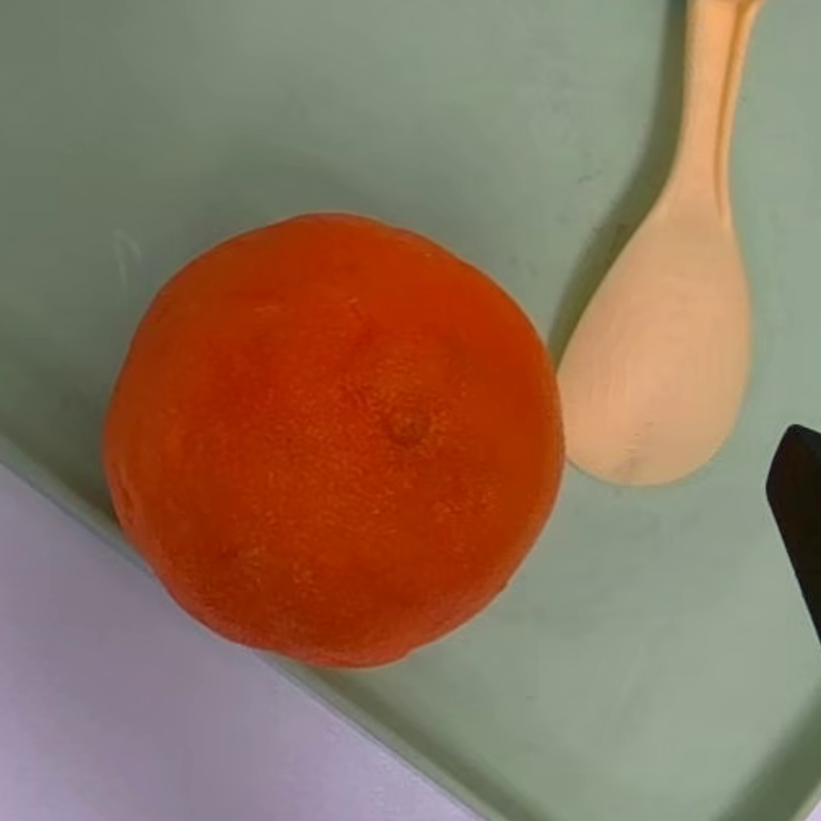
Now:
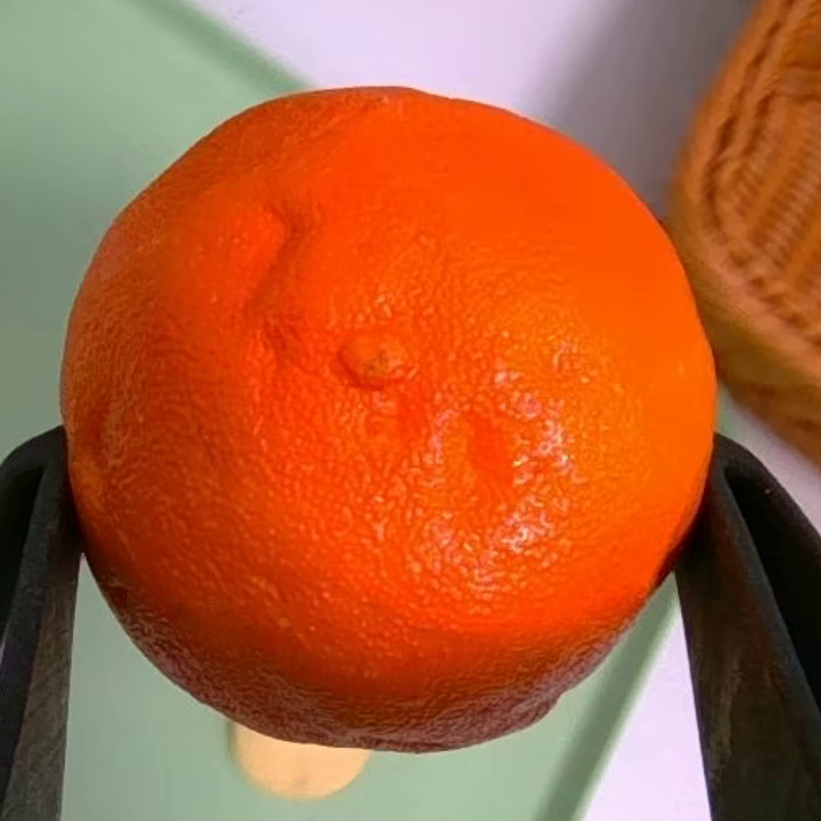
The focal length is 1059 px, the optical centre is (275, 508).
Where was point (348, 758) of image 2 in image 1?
[702, 440]
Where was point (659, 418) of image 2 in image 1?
moved
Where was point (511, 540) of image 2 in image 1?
moved
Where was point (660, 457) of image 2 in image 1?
moved
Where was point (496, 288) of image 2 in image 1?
moved
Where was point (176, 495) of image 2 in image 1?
moved
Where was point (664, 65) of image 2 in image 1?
out of view
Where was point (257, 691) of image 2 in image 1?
on the gripper
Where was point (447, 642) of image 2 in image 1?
moved
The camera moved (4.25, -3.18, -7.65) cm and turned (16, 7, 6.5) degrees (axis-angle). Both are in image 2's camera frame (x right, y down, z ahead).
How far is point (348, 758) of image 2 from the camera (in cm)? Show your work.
Same point in image 1: (702, 440)
Lens distortion: small
Corrected for the turn = (702, 440) rotated by (-16, -7, -6.5) degrees = (569, 696)
Disparity in x = 569 - 348 = 221 px
Pixels from centre = 569 - 275 = 294 px
Depth = (focal length · move right - pixels from centre · move ahead) / disparity = (1059 · 4.25 - 294 · (-7.65)) / 221 = (4500.75 - (-2249.1)) / 221 = 6749.85 / 221 = 30.5 cm
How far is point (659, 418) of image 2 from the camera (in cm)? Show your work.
Same point in image 1: it moved, so can't triangulate
Depth by eye ≈ 9.8 cm
